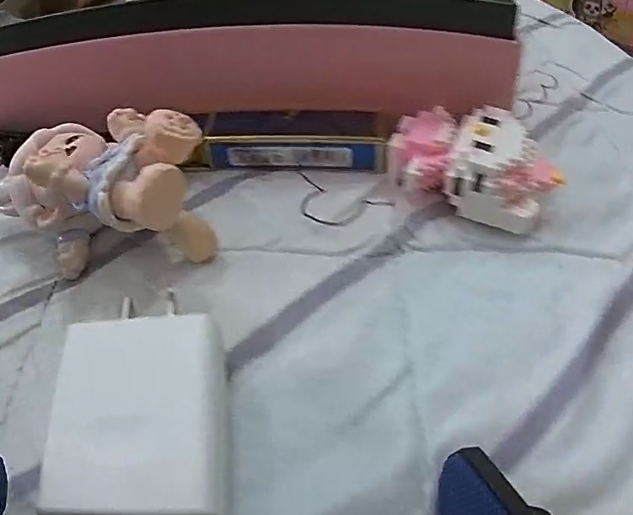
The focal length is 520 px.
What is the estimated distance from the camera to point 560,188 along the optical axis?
179mm

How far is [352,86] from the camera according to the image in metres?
0.182

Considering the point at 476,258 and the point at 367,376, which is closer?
the point at 367,376

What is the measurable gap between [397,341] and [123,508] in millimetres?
80

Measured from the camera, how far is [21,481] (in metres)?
0.104

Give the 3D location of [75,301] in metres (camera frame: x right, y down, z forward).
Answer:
(-0.072, 0.013, 0.145)

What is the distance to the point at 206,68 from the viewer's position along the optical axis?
0.180 m

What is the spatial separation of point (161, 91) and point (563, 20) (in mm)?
267

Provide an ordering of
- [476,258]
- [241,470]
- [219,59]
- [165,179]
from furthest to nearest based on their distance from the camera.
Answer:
1. [219,59]
2. [476,258]
3. [165,179]
4. [241,470]

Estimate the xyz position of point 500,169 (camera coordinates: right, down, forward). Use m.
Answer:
(0.057, -0.027, 0.151)

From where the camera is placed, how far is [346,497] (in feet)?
0.348

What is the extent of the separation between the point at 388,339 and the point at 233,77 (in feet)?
0.363

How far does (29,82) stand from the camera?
0.602ft

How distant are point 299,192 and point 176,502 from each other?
114 mm

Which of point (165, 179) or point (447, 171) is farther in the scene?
point (447, 171)

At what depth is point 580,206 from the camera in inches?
6.78

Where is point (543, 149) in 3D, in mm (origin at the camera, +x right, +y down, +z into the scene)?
(93, -44, 194)

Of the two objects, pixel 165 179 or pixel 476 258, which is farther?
pixel 476 258

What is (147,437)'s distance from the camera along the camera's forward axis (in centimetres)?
9.7

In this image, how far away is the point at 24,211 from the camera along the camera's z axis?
14.9cm

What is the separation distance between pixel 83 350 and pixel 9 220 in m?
0.093

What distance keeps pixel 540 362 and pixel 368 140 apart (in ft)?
0.307

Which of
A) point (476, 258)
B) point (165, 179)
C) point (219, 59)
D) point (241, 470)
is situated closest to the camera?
point (241, 470)
